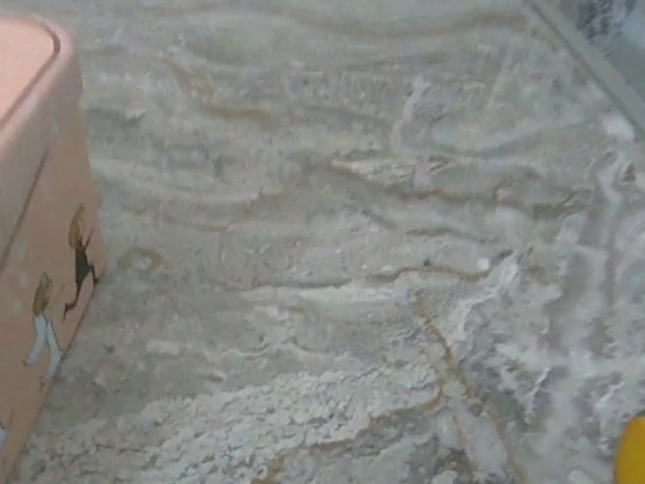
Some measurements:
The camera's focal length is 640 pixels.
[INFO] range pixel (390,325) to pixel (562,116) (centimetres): 16.2
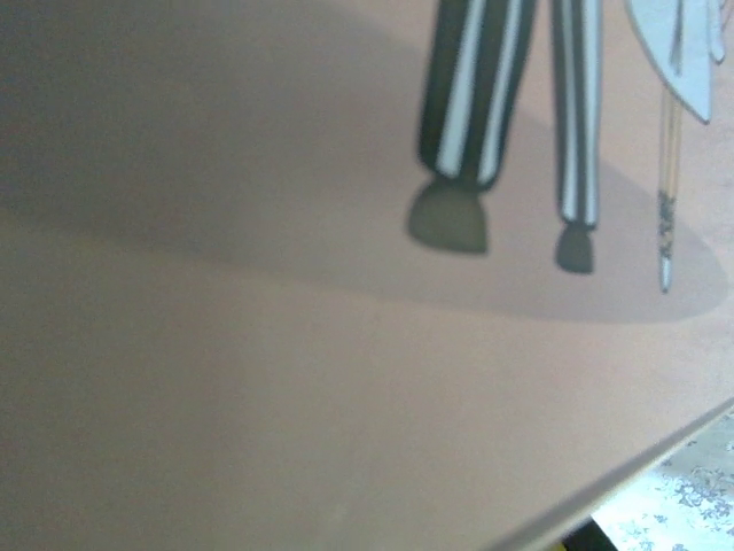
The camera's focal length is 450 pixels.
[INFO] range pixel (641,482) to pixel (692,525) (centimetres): 6.2
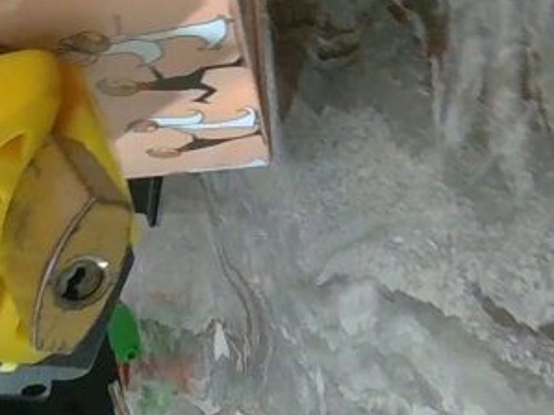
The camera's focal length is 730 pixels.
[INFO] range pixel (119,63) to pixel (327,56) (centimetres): 9.5
